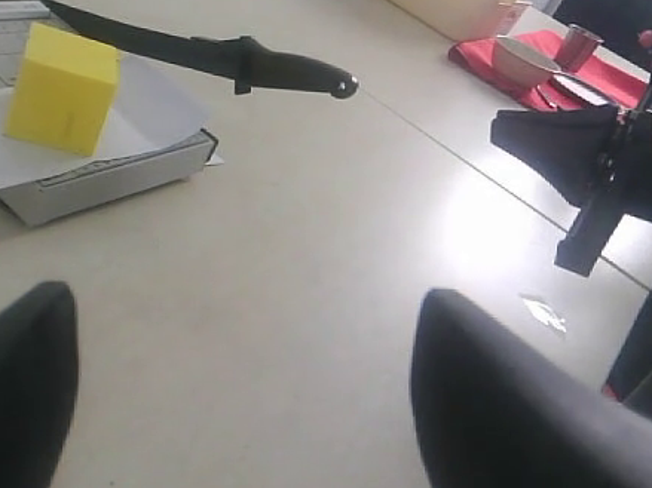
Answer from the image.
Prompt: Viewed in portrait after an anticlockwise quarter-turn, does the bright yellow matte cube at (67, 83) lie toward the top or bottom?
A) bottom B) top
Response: A) bottom

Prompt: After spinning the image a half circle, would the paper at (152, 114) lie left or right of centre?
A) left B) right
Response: B) right

